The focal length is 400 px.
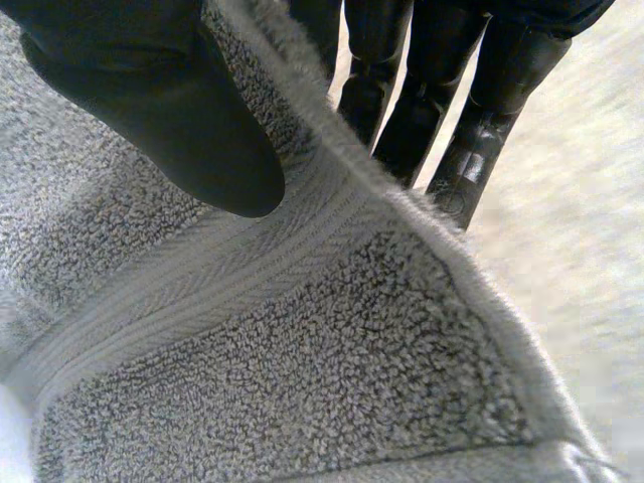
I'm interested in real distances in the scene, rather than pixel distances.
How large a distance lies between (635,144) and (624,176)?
0.044 metres

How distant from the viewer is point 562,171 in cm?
58.7

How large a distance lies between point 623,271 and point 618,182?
13.0cm

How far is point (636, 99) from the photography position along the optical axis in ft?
1.732

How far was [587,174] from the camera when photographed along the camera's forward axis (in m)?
0.571

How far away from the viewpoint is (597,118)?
554 millimetres

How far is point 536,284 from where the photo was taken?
0.642m

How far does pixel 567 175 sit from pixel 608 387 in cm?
34.0

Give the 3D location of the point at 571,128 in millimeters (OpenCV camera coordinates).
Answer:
(368, -160, 573)

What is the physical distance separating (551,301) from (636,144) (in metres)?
0.257

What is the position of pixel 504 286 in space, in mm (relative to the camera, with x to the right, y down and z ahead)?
(317, 82, 673)

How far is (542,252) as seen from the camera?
0.626 m

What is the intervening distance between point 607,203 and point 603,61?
0.195 metres

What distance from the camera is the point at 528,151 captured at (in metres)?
0.609

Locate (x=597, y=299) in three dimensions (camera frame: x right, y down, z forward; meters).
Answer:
(0.424, 0.093, 0.598)

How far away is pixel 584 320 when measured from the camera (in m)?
0.615

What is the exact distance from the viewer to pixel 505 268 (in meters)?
0.664

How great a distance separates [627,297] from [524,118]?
0.305 meters
